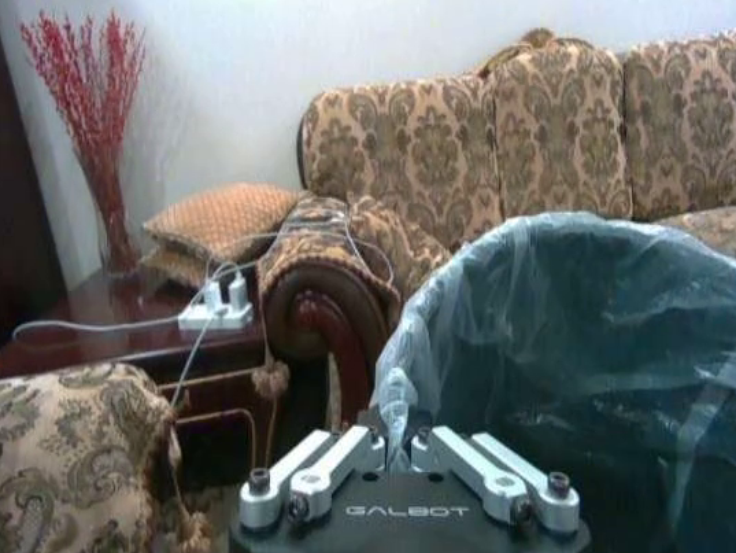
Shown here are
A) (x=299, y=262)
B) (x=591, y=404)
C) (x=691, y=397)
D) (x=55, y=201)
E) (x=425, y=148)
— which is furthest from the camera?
(x=55, y=201)

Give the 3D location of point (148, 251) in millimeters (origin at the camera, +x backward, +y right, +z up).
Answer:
(-1881, -927, 80)

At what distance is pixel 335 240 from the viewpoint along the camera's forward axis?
1258mm

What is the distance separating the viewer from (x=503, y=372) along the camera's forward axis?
0.266 meters

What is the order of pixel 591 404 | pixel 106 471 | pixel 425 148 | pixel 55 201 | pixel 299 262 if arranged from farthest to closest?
pixel 55 201 → pixel 425 148 → pixel 299 262 → pixel 106 471 → pixel 591 404

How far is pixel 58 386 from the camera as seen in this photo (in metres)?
0.735

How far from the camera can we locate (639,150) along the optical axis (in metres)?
1.766

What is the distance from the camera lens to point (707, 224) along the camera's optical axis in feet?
5.364

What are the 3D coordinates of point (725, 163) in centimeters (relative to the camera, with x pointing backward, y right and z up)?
(-176.0, 143.5, 33.8)

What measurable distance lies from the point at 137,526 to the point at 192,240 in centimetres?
93.6

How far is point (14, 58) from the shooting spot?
1804 mm

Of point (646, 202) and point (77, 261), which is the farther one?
point (77, 261)

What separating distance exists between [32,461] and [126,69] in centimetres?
149.3

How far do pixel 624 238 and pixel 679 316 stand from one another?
1.60 inches

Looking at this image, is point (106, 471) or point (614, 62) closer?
point (106, 471)

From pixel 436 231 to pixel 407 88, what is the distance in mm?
427

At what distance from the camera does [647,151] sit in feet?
5.781

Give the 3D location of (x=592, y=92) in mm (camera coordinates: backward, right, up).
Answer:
(-1738, 887, 545)

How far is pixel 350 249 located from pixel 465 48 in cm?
109.5

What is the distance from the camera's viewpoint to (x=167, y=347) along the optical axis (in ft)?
4.144

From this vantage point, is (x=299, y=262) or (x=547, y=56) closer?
(x=299, y=262)

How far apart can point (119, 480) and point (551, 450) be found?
25.70 inches

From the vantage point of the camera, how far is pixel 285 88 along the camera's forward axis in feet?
6.300
